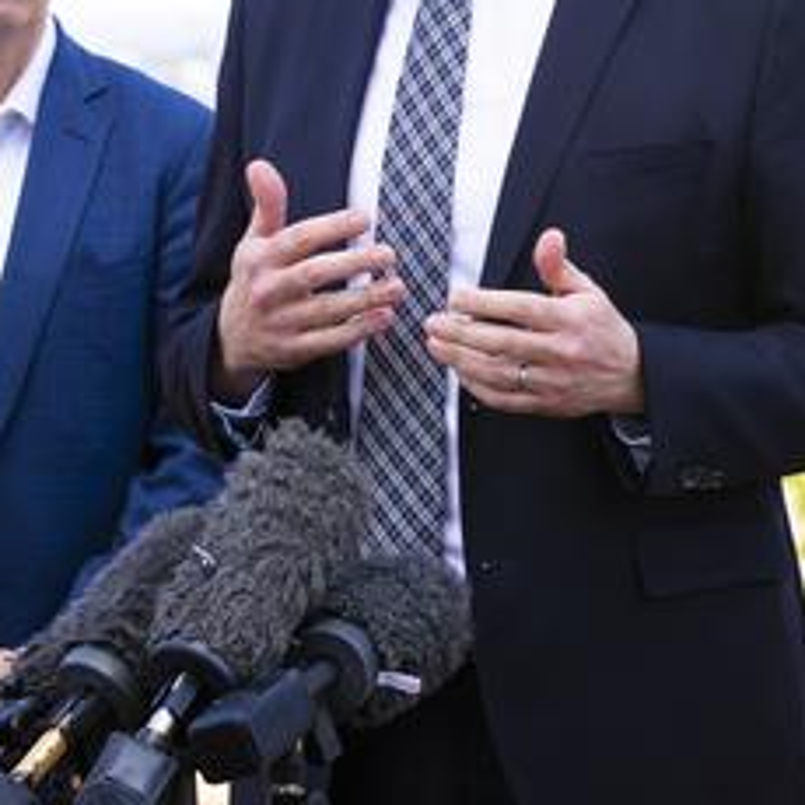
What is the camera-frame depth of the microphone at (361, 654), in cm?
242.4
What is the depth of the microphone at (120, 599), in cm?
233.6
